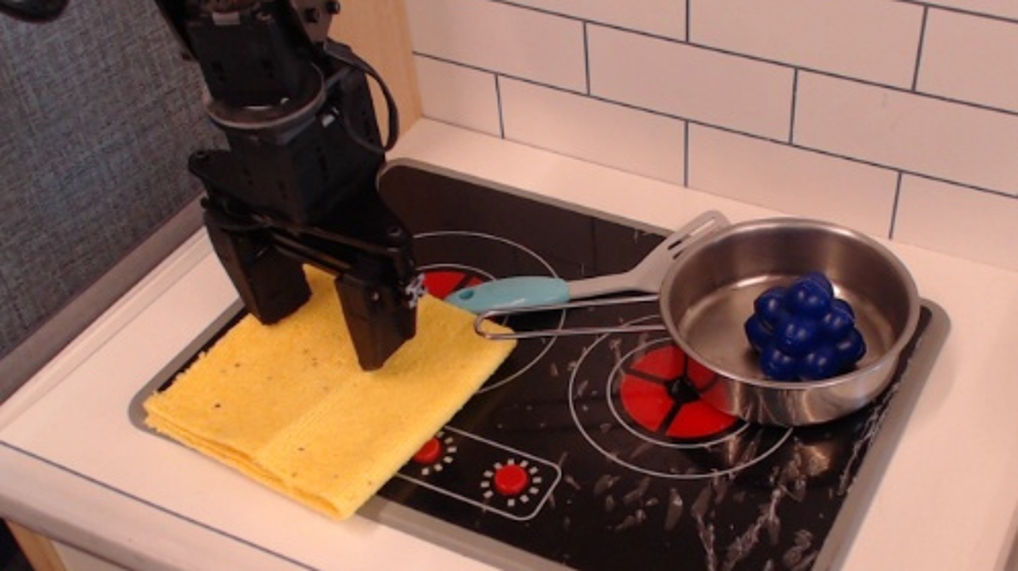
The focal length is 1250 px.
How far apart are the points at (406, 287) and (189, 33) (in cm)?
10.9
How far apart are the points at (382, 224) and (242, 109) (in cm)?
6.0
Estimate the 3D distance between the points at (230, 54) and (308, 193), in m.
0.06
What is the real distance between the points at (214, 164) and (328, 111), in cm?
6.4
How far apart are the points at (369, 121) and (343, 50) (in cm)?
2.7
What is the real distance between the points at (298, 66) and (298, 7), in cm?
2.7
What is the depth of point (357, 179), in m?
0.46
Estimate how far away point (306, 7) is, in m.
0.40
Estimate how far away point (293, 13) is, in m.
0.39
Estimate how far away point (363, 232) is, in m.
0.44
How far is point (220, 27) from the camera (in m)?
0.39
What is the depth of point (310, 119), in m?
0.42
